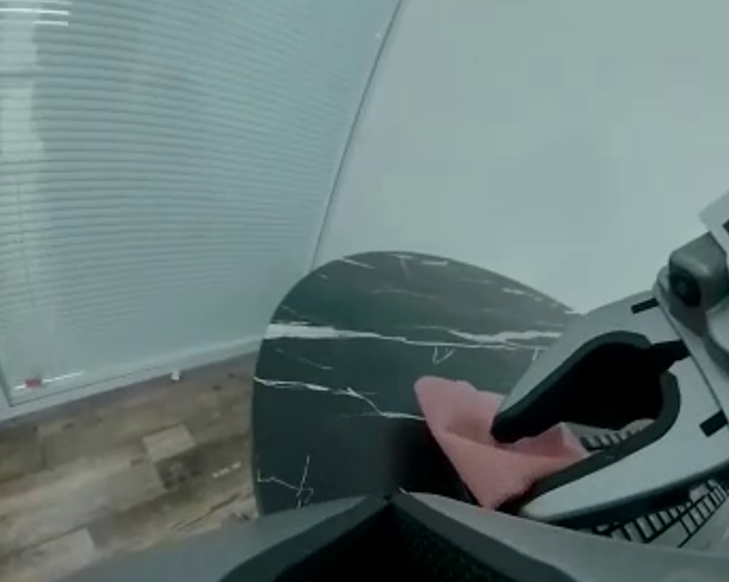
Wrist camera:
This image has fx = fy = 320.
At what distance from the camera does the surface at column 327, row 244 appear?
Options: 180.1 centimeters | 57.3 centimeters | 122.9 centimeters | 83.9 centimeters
122.9 centimeters

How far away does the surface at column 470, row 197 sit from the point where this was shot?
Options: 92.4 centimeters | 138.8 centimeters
92.4 centimeters

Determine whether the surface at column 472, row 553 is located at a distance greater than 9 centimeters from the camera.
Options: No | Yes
No

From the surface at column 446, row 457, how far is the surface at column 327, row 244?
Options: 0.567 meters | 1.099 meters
1.099 meters

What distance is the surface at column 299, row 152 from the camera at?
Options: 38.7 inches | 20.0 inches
38.7 inches

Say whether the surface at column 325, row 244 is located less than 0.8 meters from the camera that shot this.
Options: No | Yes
No

